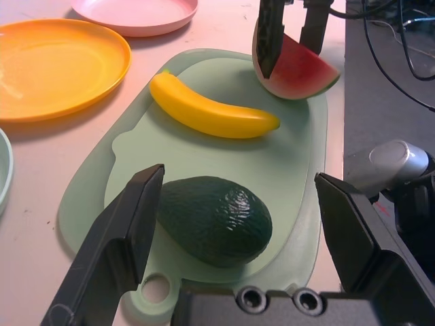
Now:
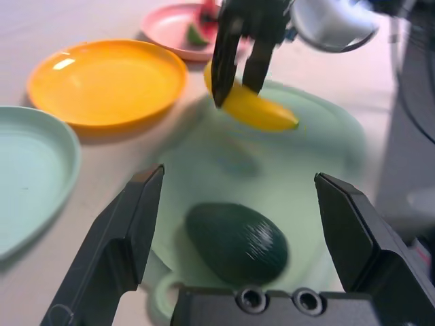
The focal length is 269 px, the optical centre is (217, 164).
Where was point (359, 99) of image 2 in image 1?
hidden
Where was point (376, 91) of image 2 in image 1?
[328, 52]
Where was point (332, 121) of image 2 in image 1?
hidden
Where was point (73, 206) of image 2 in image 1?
[15, 213]
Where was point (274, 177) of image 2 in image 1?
[242, 148]
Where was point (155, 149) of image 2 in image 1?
[106, 136]
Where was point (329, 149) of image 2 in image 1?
[292, 113]
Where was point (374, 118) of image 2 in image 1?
hidden
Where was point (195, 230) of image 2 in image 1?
[165, 214]
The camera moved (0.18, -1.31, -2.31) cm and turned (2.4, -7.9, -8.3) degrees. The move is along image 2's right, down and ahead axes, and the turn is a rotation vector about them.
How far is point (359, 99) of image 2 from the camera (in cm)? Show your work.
In image 1: hidden, so can't triangulate
Depth by eye ≈ 39.3 cm
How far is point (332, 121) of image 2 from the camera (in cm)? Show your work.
In image 1: hidden, so can't triangulate
Depth by eye ≈ 35.9 cm
